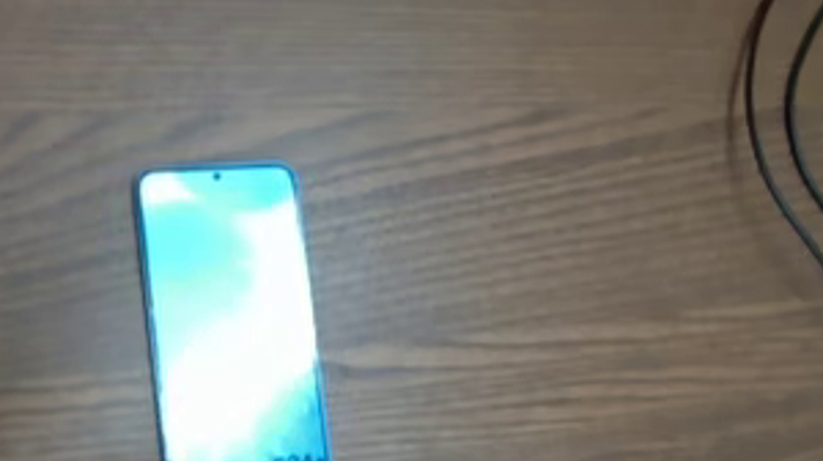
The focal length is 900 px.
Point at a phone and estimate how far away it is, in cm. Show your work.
Pixel: (218, 212)
Edge pixels: (150, 343), (314, 323)
Apparent size = sqrt((314 - 150)**2 + (343 - 323)**2) = 165 px
Physical size ~ 7.5 cm
Depth = focal length * physical size / apparent size = 900 * 7.5 / 165 = 40.9 cm
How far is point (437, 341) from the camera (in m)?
0.46
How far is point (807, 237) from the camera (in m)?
0.53
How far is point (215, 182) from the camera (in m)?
0.42
